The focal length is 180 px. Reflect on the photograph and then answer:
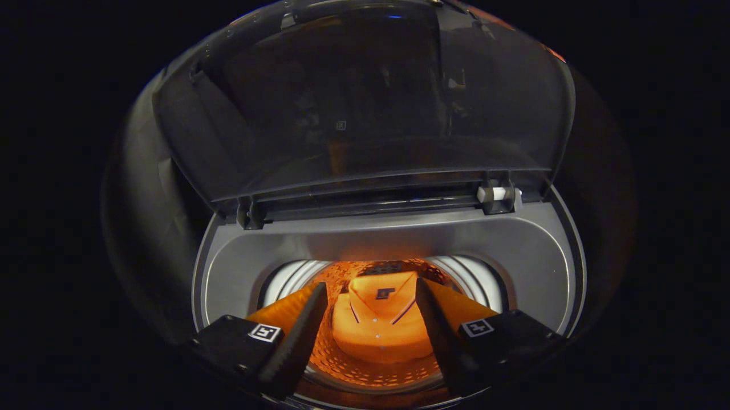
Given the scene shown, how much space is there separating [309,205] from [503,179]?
20.2cm

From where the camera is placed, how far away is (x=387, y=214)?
172mm

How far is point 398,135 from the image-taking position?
128mm

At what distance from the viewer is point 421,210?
169 mm

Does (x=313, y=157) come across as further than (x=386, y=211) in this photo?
No

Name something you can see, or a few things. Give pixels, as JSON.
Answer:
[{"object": "folded shirt", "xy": [379, 325]}, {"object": "washing machine", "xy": [393, 245]}]

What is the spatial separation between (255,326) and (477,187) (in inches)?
8.48

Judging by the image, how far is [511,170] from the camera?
134mm

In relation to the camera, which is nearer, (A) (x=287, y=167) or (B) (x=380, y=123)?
(B) (x=380, y=123)

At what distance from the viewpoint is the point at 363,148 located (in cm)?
13.8

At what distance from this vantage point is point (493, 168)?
13.9cm

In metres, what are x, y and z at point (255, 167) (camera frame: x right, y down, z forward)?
(-0.110, -0.044, 0.147)

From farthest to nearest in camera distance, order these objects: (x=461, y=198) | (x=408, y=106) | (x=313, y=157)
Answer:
1. (x=461, y=198)
2. (x=313, y=157)
3. (x=408, y=106)

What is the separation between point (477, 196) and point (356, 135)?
0.132 m

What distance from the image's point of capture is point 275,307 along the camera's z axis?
93mm

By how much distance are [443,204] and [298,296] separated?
0.517 ft

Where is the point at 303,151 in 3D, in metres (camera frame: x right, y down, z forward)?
(-0.055, -0.053, 0.139)

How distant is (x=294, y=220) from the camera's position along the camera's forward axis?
0.183m
